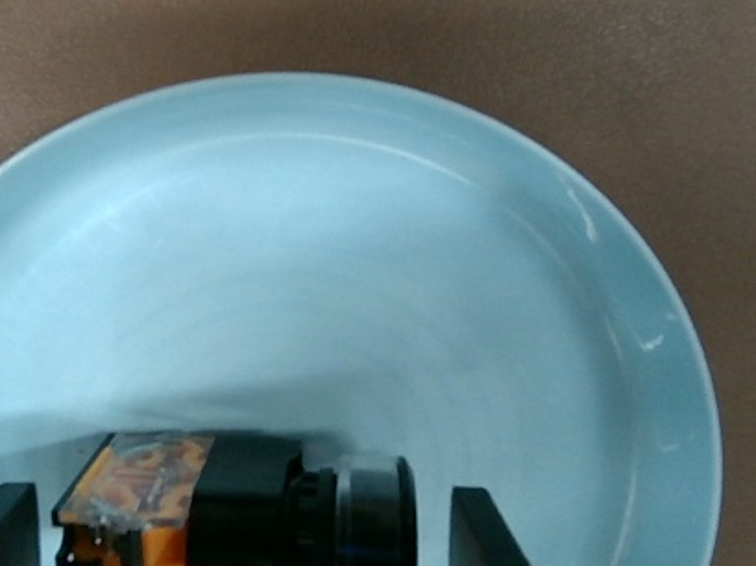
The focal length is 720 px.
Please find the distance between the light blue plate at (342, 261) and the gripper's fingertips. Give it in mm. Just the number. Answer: 66
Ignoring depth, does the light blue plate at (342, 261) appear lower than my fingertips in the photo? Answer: no
